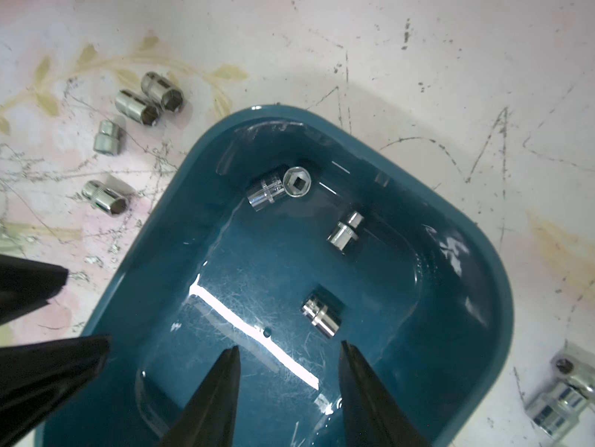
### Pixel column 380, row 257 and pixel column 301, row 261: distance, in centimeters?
5.5 cm.

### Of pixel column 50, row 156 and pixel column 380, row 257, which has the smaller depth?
Pixel column 380, row 257.

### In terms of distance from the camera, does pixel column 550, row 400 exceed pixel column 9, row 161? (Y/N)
N.

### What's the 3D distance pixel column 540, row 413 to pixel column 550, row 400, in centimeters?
1.0 cm.

